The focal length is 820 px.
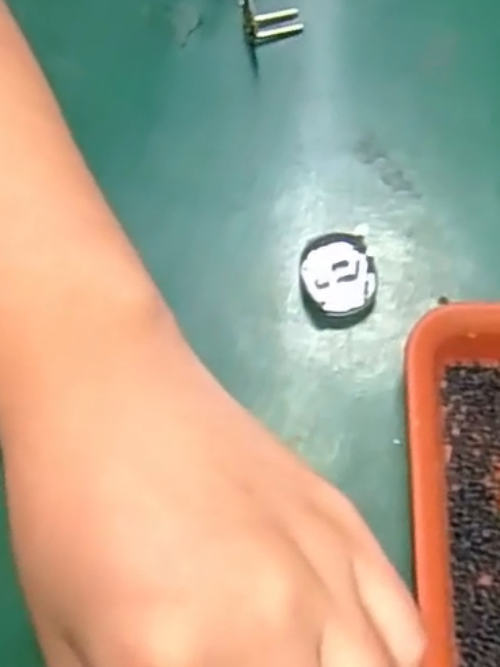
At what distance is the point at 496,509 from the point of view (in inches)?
9.70

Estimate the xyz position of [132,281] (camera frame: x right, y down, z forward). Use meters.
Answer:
(-0.034, -0.015, 0.241)

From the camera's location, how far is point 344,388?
0.880 feet

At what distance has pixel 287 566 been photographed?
0.640 ft

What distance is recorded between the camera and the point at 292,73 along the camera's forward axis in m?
0.33

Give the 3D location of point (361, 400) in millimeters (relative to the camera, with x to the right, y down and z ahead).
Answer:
(36, 22, 267)

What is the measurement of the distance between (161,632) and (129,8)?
32.1cm

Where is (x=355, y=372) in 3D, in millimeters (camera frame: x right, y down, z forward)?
(35, 13, 270)

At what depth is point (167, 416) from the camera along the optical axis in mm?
219

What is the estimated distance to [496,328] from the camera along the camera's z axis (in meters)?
0.25

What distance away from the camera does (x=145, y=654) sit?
174mm

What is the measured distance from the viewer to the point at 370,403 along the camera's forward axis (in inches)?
10.49

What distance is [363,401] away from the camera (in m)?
0.27
